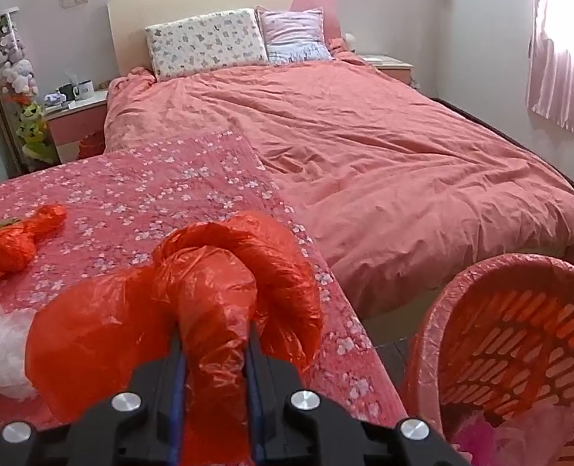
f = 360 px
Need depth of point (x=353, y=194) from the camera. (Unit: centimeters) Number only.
81.3
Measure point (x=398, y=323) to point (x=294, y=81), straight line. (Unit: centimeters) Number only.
139.9
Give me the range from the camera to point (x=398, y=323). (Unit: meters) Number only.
0.669
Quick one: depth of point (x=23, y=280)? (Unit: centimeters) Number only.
23.9
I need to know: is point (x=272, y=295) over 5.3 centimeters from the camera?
Yes
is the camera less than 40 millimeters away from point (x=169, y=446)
No
